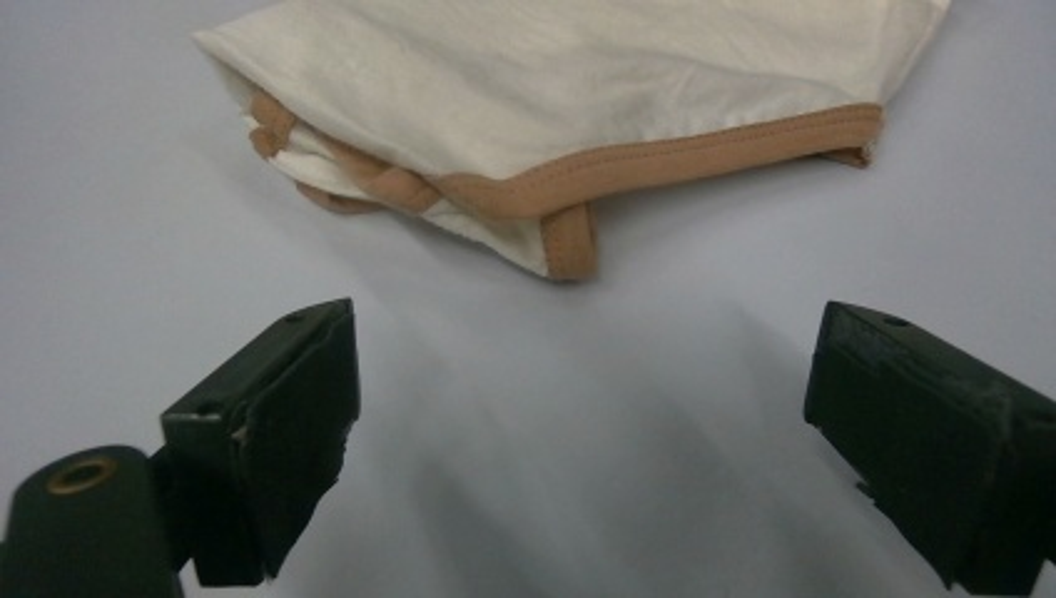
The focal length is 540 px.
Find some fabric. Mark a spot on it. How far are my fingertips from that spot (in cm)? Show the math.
Where the fingertips would meet: pixel (570, 330), depth: about 11.2 cm
Fabric: pixel (474, 115), depth: about 13.2 cm
Forward = object depth - fingertip depth = 13.2 - 11.2 = 2.0 cm
Right of the fingertips: about -2.2 cm
Down from the fingertips: about -5.1 cm
Total distance = sqrt(forward^2 + right^2 + down^2) = sqrt(2.0^2 + (-2.2)^2 + (-5.1)^2) = 5.9 cm
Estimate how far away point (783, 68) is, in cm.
17.6
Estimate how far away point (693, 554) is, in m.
0.105
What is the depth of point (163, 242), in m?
0.145
